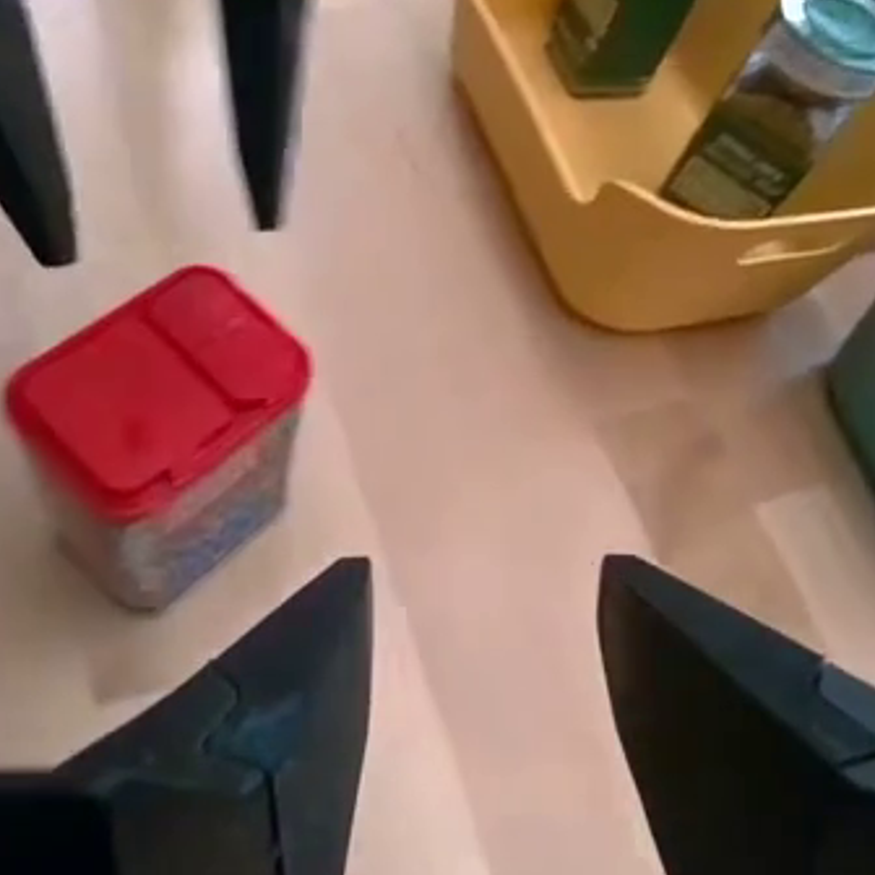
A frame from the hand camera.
From the end effector fingertips to the box at column 154, row 407 it is 11.5 cm.
